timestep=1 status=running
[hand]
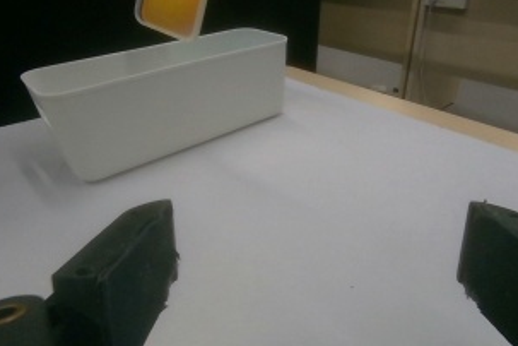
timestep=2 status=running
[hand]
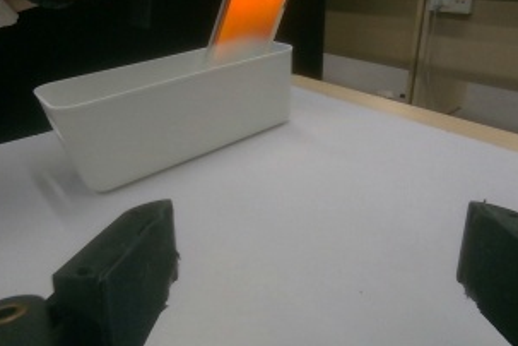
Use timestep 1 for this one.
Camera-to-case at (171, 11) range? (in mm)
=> Relative to the camera, the case at (171, 11) sits at a depth of 372 mm.
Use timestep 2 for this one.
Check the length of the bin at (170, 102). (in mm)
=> Along its longest axis, the bin at (170, 102) measures 257 mm.
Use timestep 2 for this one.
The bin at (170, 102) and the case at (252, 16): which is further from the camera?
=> Between the bin at (170, 102) and the case at (252, 16), the one lying at greater depth is the case.
